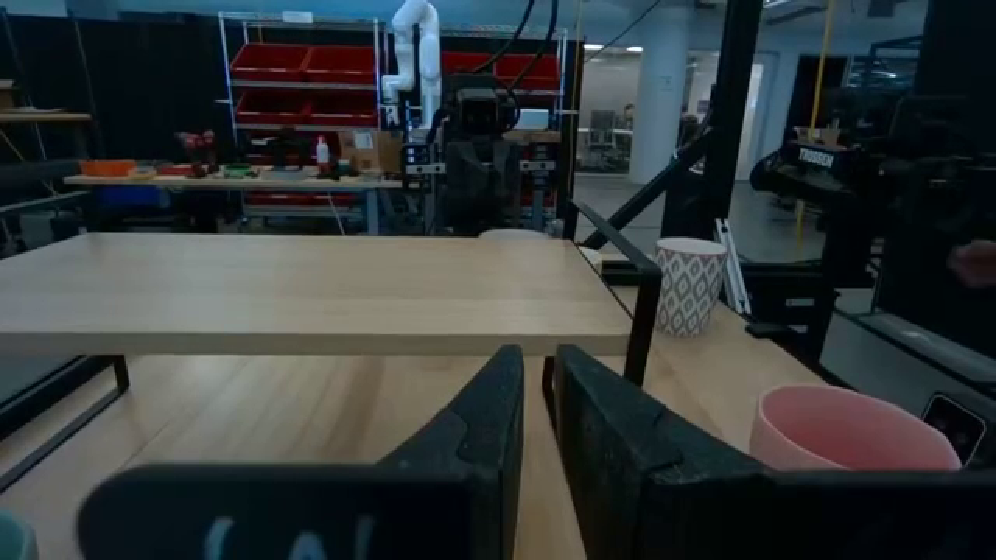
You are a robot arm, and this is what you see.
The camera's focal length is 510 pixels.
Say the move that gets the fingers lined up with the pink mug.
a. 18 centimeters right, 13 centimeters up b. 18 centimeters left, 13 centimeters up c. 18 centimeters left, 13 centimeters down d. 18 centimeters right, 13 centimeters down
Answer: d. 18 centimeters right, 13 centimeters down
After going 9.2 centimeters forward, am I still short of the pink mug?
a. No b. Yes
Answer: b. Yes
